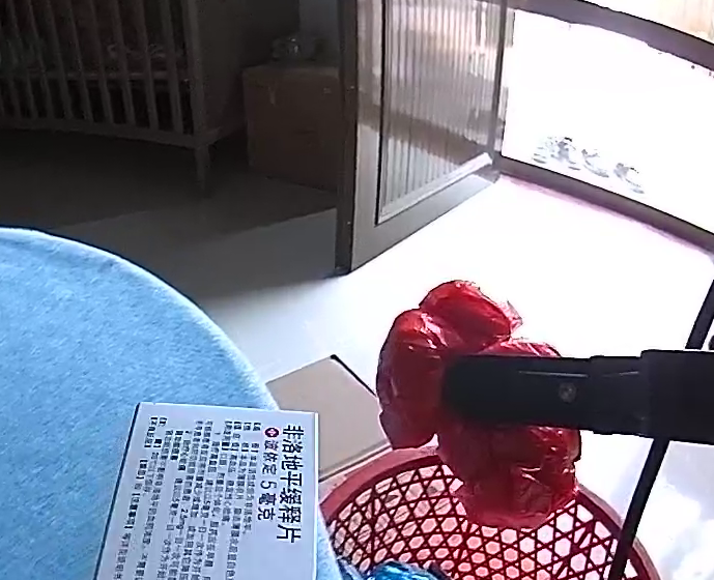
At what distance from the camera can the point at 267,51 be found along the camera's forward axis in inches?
84.83

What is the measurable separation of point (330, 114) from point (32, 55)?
3.634 ft

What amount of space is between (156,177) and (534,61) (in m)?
1.55

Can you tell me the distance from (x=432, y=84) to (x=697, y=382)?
1748mm

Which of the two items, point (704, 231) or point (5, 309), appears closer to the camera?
point (5, 309)

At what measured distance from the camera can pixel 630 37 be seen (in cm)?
198.1

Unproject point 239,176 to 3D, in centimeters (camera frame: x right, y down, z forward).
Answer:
(-39.3, -40.7, 220.9)

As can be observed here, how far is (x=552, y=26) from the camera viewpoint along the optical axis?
2300 millimetres

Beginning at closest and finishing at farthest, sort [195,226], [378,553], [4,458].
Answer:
[4,458], [378,553], [195,226]

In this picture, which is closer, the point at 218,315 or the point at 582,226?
the point at 218,315

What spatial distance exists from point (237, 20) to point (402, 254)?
936mm

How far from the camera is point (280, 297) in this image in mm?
1599

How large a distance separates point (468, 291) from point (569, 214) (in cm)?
217.6

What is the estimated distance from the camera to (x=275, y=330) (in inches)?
58.38

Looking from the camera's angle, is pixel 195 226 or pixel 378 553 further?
pixel 195 226

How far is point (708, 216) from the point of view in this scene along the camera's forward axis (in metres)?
2.34

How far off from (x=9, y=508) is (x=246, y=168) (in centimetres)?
203.7

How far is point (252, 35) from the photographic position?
6.745ft

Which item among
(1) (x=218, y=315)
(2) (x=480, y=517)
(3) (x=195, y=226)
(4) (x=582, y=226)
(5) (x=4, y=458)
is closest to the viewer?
(2) (x=480, y=517)

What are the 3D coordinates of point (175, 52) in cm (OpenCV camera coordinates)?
(-50.4, -75.8, 182.9)

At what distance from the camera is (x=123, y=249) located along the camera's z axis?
1761 mm

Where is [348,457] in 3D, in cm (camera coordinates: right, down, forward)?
(-0.6, 15.4, 57.9)

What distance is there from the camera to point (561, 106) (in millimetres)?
2459
